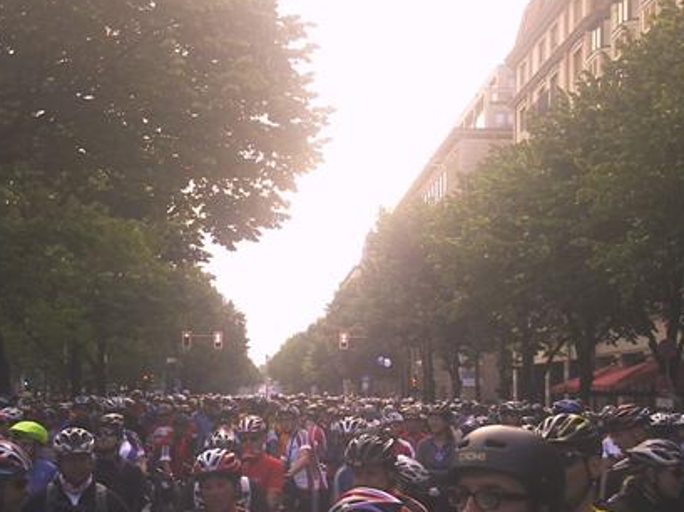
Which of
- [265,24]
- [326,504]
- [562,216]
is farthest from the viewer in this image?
[562,216]

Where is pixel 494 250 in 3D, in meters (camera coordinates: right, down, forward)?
(5.10, -0.19, 39.95)

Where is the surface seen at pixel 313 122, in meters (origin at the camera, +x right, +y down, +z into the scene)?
(-0.49, -2.28, 20.43)

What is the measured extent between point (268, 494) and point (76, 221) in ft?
52.5

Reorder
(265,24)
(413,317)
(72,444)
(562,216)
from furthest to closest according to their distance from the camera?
(413,317) > (562,216) > (265,24) > (72,444)

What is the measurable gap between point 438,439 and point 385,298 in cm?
5536

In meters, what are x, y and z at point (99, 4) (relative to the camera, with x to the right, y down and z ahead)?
(-3.73, -3.87, 18.22)

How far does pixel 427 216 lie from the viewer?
222 feet

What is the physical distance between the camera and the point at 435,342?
66.8 metres

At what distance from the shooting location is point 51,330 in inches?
1476

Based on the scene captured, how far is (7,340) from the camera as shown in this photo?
148ft

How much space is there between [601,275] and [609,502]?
27856 mm

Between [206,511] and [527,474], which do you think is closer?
[527,474]

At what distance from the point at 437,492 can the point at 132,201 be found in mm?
11586

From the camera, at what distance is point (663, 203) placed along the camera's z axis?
25.1m

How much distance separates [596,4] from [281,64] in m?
43.8

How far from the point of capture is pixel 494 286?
1639 inches

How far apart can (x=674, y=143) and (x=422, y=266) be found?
43.0m

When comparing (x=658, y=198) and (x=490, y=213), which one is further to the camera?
(x=490, y=213)

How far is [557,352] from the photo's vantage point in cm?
4835

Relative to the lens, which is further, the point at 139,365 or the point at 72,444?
the point at 139,365

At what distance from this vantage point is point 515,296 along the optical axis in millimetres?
39732

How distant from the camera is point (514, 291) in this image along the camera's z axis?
3923 centimetres
